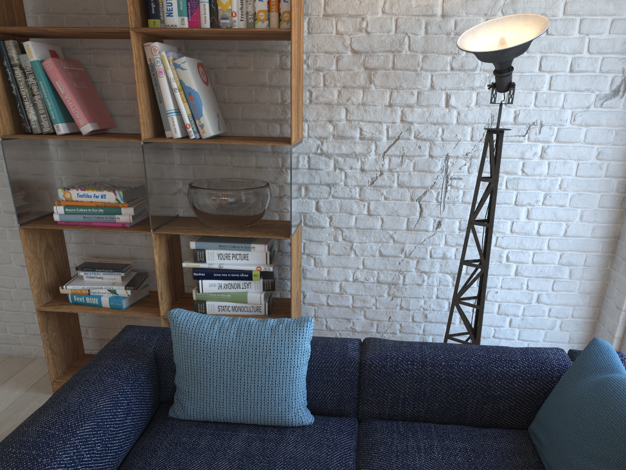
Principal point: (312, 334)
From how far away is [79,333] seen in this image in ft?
10.3

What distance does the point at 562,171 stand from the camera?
8.44 ft

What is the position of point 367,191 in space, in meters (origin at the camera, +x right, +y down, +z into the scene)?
(0.28, -0.73, 2.71)

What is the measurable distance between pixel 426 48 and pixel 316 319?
144cm

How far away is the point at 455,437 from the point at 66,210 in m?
2.03

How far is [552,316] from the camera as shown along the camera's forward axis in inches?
113

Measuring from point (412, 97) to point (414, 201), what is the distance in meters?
0.48

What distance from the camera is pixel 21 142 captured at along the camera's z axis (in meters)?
2.52

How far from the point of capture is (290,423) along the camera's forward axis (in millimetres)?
1915

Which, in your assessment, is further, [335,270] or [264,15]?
[335,270]

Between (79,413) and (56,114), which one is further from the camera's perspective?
(56,114)

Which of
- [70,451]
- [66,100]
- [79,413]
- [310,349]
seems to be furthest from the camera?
[66,100]

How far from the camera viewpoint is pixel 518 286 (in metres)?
2.82

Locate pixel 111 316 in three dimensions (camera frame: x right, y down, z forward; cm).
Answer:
(-119, -11, 316)

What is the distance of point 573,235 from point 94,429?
7.82ft

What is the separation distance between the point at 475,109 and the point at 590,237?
2.85ft

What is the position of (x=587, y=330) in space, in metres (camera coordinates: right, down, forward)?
(1.49, -0.02, 2.88)

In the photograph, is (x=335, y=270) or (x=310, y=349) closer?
(x=310, y=349)

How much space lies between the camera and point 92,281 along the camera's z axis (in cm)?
278

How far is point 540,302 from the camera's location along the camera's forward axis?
285 cm

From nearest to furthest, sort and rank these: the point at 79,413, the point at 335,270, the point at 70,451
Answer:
the point at 70,451
the point at 79,413
the point at 335,270

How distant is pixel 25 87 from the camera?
237 centimetres

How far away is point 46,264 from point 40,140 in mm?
612
